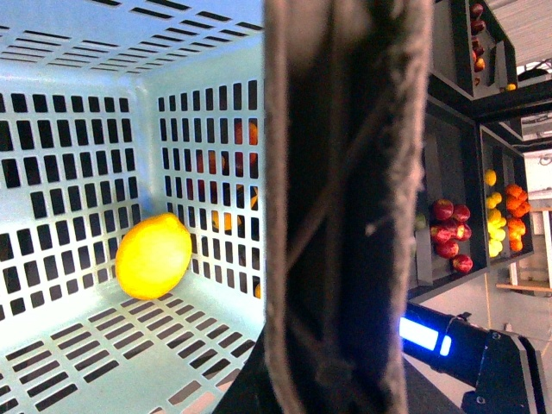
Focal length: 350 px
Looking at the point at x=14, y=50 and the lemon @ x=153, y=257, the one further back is the lemon @ x=153, y=257.
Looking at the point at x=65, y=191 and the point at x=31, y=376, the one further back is the point at x=65, y=191.
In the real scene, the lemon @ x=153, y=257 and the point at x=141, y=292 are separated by three centimetres, point to point.
